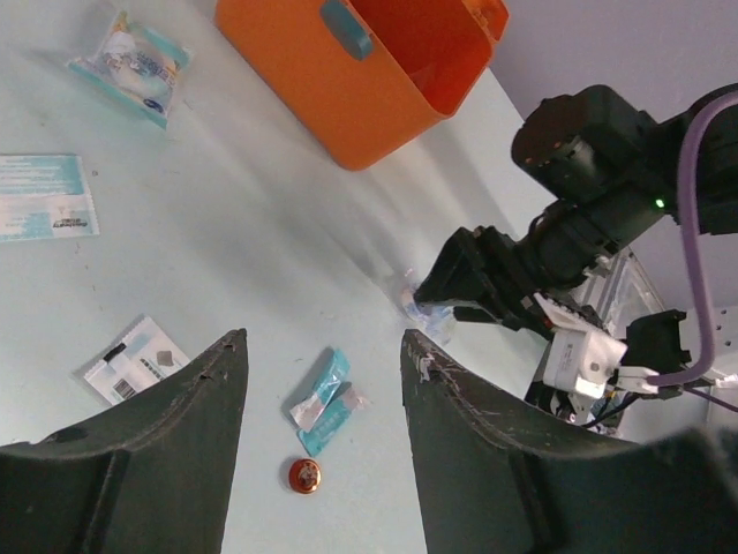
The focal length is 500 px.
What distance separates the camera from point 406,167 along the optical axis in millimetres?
566

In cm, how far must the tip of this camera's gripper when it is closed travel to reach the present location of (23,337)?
24.6

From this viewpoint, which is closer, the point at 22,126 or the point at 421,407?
the point at 421,407

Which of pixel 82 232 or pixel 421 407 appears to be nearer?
pixel 421 407

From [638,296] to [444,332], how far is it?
48.1 centimetres

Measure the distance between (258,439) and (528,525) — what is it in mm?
344

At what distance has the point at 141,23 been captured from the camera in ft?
1.308

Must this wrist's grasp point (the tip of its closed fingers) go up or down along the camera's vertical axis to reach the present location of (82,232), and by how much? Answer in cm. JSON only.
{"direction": "up", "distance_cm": 5.0}

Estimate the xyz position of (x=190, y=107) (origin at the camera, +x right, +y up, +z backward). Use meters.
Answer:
(-0.151, 0.143, -0.408)

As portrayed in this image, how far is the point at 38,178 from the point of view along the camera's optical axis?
1.040 feet

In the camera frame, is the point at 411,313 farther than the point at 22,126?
Yes

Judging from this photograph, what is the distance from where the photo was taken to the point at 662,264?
2.861ft

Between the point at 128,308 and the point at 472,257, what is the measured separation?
0.266 metres

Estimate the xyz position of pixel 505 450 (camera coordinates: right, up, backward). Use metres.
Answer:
(0.017, -0.022, -0.064)

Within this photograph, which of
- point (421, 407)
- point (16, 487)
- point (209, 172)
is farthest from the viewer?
point (209, 172)

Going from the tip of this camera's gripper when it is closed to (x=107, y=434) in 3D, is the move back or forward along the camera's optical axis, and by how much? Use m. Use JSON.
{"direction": "back", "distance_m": 0.079}

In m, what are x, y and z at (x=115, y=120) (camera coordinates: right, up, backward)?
(-0.194, 0.120, -0.363)

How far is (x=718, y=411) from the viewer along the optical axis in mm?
858

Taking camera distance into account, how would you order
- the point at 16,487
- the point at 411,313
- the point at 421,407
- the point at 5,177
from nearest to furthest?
the point at 16,487 → the point at 421,407 → the point at 5,177 → the point at 411,313

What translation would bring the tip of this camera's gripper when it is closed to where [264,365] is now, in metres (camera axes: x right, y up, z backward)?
(-0.070, -0.051, -0.243)

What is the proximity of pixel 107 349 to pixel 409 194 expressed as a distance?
354 millimetres

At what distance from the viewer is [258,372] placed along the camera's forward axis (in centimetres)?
38.7

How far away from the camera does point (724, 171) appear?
303 millimetres

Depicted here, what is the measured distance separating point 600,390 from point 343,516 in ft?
0.720

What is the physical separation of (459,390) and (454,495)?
1.9 centimetres

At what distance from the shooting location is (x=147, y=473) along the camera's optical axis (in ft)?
0.208

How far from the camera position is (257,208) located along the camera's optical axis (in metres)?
0.425
